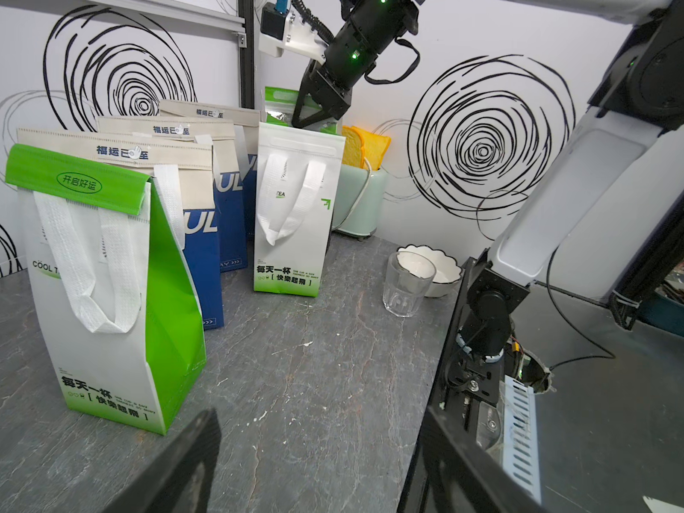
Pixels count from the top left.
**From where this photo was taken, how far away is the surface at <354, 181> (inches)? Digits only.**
27.1

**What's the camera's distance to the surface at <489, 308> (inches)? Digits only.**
16.7

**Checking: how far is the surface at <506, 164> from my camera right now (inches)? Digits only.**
26.0

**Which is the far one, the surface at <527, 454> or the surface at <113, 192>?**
surface at <527, 454>

